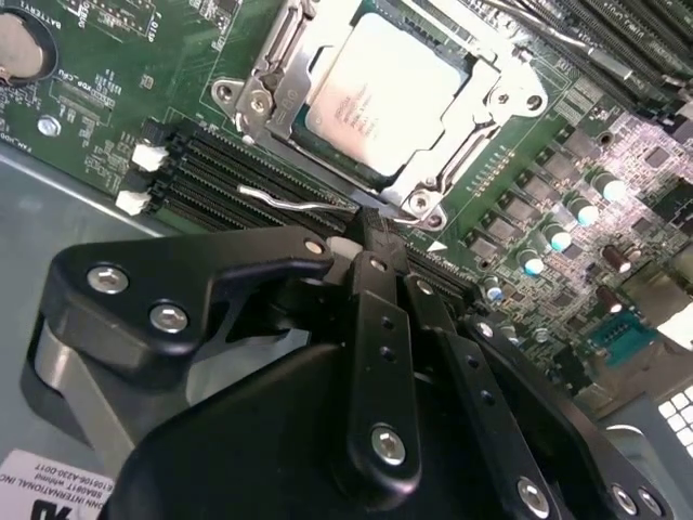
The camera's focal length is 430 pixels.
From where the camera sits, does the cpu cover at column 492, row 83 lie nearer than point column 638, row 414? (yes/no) Yes.
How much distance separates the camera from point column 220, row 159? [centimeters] Approximately 16.3 centimeters.
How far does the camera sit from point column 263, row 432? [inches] Approximately 2.5 inches.
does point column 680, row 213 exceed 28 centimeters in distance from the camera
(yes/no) No.
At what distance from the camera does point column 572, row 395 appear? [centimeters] Approximately 19.8 centimeters.
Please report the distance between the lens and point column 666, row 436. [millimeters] Approximately 170 millimeters.
